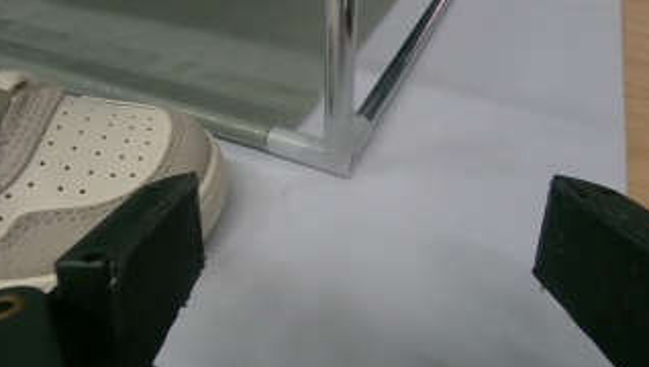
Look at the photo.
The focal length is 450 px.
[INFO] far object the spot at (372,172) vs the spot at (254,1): The spot at (254,1).
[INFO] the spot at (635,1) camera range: 12.5 in.
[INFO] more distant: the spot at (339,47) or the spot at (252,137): The spot at (252,137).
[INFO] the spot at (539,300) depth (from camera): 5.3 in.
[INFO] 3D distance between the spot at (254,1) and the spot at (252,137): 5.7 in.
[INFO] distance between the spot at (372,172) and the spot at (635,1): 11.1 in.
